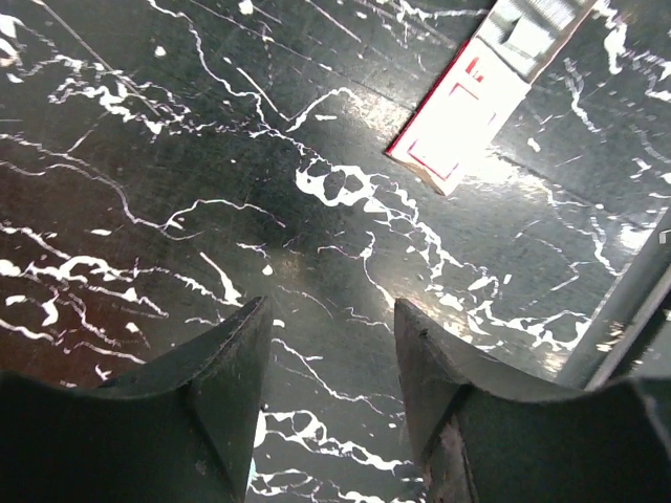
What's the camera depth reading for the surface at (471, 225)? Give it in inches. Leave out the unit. 9.2
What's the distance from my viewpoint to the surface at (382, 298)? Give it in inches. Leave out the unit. 9.6
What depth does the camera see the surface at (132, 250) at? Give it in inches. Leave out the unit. 9.1
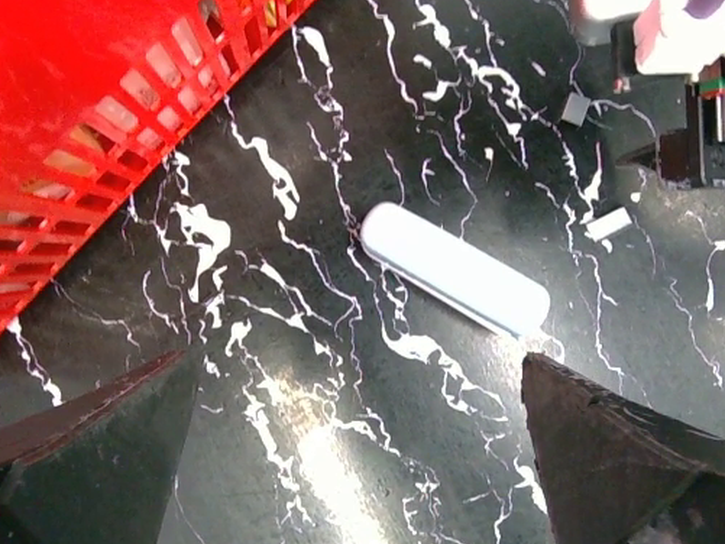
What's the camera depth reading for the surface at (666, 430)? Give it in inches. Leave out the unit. 3.5
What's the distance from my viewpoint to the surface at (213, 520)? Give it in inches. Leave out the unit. 12.7
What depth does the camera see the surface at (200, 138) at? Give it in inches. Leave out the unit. 13.3
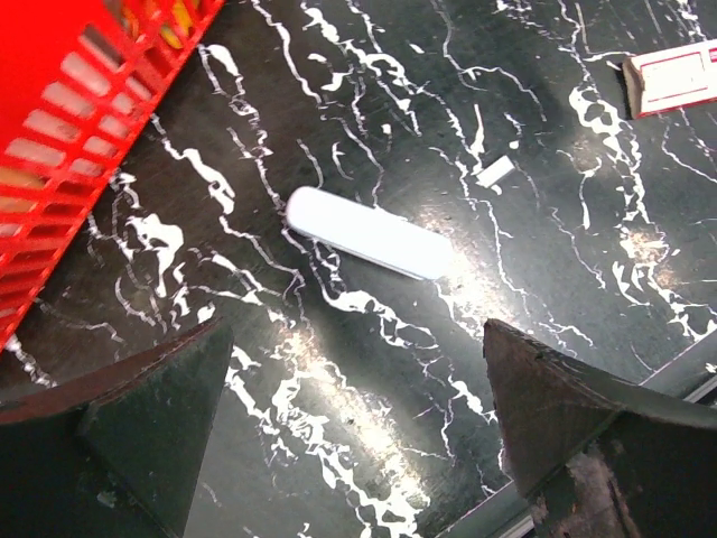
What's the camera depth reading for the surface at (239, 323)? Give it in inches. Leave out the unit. 12.0
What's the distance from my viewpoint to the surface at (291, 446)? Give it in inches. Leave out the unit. 12.2
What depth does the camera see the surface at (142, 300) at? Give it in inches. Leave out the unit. 11.9
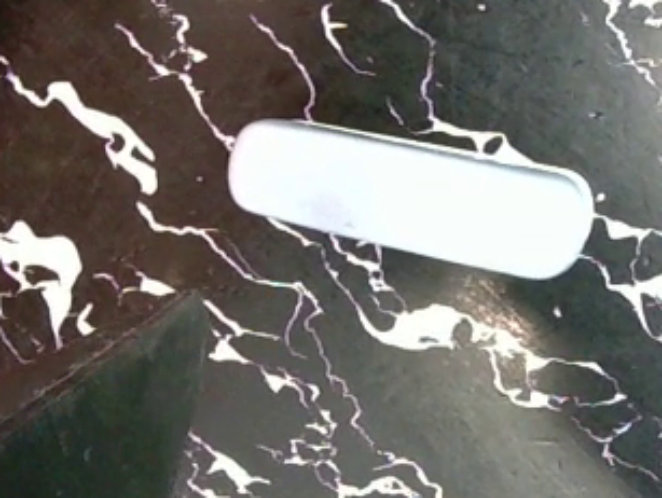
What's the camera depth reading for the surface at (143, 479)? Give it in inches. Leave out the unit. 5.1
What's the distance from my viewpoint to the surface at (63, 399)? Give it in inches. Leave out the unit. 4.1
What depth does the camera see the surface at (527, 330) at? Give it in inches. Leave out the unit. 10.6
